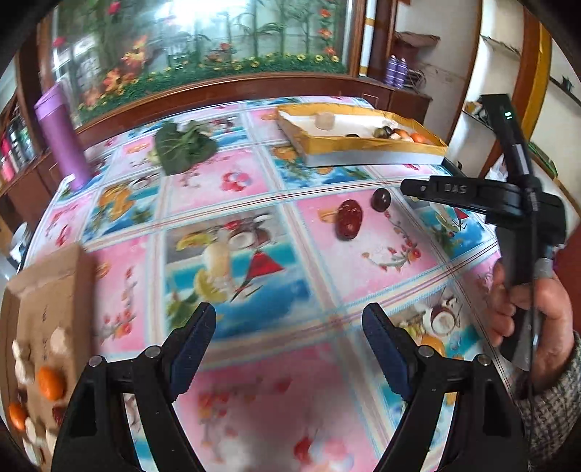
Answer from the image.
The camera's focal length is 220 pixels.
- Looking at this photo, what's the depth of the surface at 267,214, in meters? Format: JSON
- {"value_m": 0.236}
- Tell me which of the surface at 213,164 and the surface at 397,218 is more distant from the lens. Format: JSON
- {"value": "surface at 213,164"}
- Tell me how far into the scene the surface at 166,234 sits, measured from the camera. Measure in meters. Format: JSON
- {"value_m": 0.215}
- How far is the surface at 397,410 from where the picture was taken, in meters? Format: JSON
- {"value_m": 0.118}
